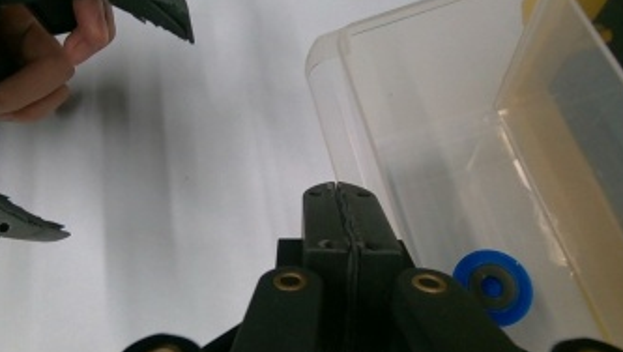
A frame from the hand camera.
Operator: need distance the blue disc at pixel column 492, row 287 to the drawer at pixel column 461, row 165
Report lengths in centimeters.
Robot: 7 cm
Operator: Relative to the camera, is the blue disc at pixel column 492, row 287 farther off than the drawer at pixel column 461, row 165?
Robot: No
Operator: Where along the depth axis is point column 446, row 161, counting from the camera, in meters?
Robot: 0.22 m
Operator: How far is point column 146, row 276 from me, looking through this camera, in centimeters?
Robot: 21 cm
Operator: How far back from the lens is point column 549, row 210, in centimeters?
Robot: 20 cm
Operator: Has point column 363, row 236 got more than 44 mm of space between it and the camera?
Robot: Yes
